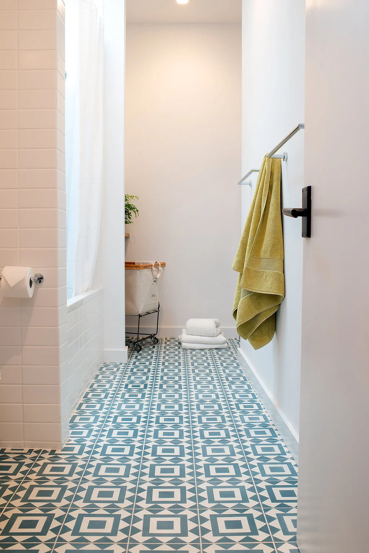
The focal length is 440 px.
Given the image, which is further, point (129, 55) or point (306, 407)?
point (129, 55)

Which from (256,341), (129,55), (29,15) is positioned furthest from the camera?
(129,55)

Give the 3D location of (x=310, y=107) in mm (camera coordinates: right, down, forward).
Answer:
(323, -436, 1139)

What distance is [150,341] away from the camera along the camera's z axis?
383 cm

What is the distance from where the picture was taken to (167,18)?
381cm

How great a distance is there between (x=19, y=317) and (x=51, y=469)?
60 cm

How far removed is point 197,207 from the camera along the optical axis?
3.97m

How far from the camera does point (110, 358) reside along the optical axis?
125 inches

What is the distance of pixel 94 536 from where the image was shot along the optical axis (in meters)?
1.27

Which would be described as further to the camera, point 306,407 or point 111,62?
point 111,62

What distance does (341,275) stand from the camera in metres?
0.92

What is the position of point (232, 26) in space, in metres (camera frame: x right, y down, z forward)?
(0.43, -2.20, 3.90)

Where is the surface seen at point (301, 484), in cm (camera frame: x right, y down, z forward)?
(32, 57, 120)

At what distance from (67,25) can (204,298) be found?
7.95 ft

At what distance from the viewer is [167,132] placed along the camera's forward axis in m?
3.93

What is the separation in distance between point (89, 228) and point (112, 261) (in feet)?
1.73

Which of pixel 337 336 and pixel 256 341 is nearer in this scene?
pixel 337 336

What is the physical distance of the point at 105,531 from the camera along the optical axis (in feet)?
4.25

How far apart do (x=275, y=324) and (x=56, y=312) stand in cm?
103

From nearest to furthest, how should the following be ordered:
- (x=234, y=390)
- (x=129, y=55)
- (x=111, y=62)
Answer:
1. (x=234, y=390)
2. (x=111, y=62)
3. (x=129, y=55)

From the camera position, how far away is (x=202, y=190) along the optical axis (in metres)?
3.97

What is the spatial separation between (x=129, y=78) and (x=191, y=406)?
2.95 metres

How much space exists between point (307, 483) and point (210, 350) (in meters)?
2.41
